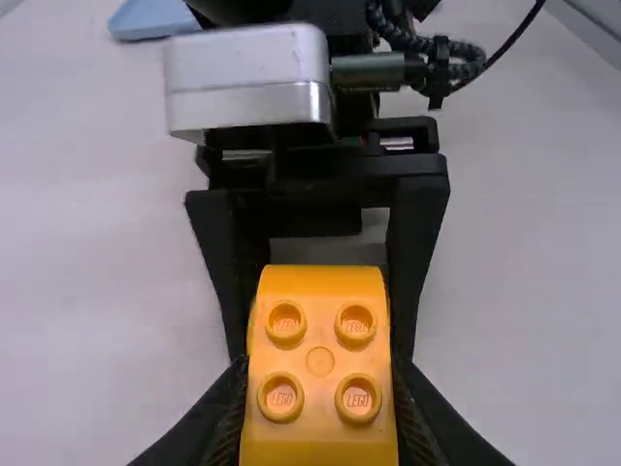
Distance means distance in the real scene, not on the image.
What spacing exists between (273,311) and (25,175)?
0.942ft

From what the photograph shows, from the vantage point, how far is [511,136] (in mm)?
265

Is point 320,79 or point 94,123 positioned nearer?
point 320,79

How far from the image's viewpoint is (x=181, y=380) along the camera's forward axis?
0.17 metres

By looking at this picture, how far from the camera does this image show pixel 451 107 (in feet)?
0.96

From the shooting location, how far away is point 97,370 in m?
0.17

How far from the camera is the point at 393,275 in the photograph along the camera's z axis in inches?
5.78

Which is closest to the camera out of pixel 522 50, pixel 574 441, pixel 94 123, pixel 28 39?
pixel 574 441

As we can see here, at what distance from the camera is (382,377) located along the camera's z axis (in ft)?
0.27

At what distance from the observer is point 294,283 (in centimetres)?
9.5

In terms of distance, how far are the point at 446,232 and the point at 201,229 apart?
134mm

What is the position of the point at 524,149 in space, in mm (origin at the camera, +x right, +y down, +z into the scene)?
(139, -59, 255)

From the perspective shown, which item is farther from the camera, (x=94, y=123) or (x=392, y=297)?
(x=94, y=123)

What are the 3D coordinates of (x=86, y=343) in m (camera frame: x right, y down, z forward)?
(-0.114, 0.052, 0.184)

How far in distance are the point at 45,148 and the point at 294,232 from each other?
242 mm

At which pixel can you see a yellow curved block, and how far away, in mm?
(320, 359), 84 mm

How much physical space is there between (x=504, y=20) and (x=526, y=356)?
14.70 inches

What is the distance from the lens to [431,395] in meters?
0.07
